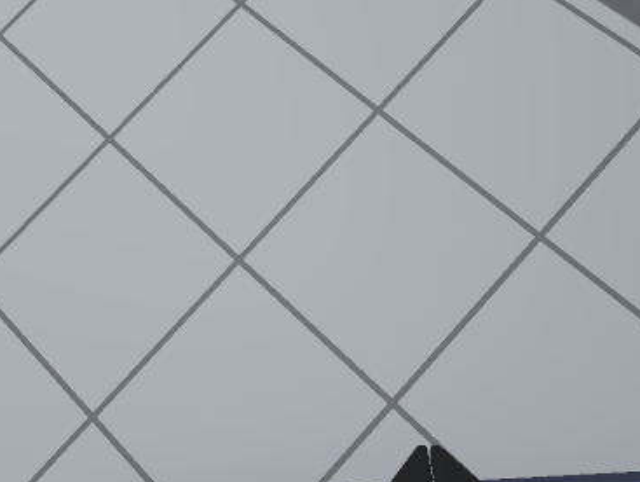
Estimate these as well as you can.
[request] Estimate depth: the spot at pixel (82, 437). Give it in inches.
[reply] 5.2 inches
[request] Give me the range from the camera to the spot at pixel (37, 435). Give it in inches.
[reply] 5.3 inches
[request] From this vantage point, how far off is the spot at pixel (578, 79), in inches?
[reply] 5.1 inches
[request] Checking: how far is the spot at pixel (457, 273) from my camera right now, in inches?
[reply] 4.8 inches
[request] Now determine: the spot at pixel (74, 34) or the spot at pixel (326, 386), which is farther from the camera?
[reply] the spot at pixel (74, 34)
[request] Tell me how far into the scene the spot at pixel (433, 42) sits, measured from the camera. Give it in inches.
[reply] 5.5 inches
